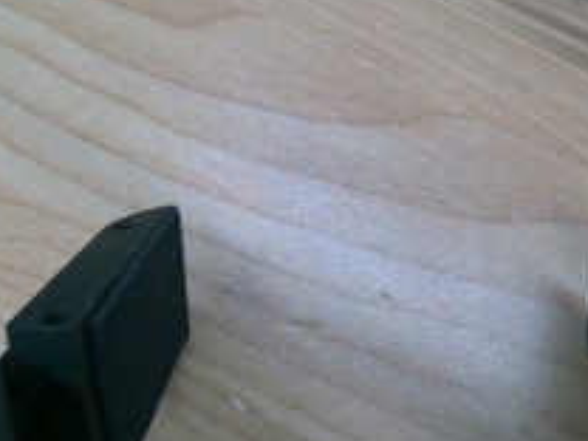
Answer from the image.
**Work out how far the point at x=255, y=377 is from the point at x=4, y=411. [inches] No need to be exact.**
about 2 in

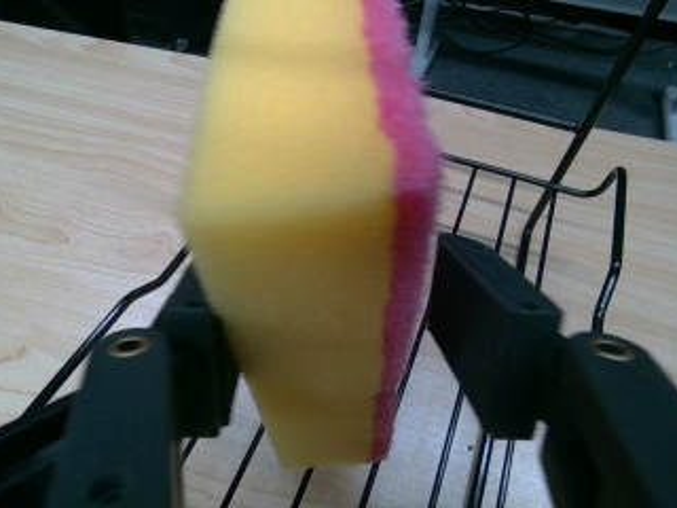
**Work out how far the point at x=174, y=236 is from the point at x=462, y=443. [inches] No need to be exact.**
about 6 in

